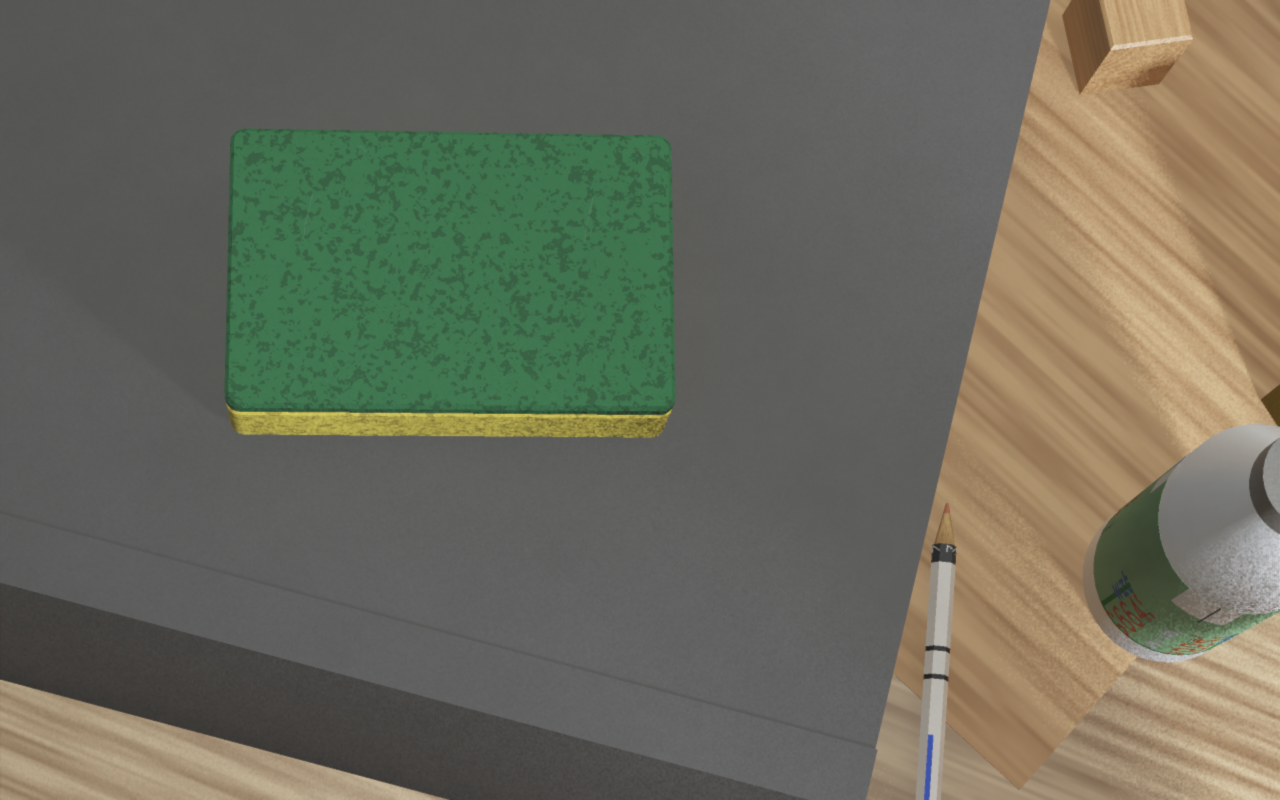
Pixel x=1132, y=519 is how far from the camera?
A. 0.861 m B. 1.223 m
A.
Tell me which of the block near x=1125, y=41 and pixel x=185, y=278 is more distant from the lens.
A. the block near x=1125, y=41 B. pixel x=185, y=278
A.
Which is at less depth: the sponge near x=449, y=284 or pixel x=1233, y=346?
A. pixel x=1233, y=346 B. the sponge near x=449, y=284
B.
How far is the sponge near x=449, y=284 from the block near x=1125, y=41?
A. 0.083 m B. 0.041 m C. 0.333 m D. 0.166 m
C.
Need depth of pixel x=1251, y=580 from the camera.
A. 1.412 m B. 0.800 m
B.
distance camera pixel x=708, y=686
A. 1.412 m B. 0.683 m C. 2.918 m
B.
what depth is pixel x=36, y=646 at
A. 0.775 m B. 0.551 m C. 0.392 m
A.
Give me the direct distance from pixel x=861, y=268 to pixel x=1132, y=519.
A. 0.190 m B. 0.056 m C. 0.103 m
A.
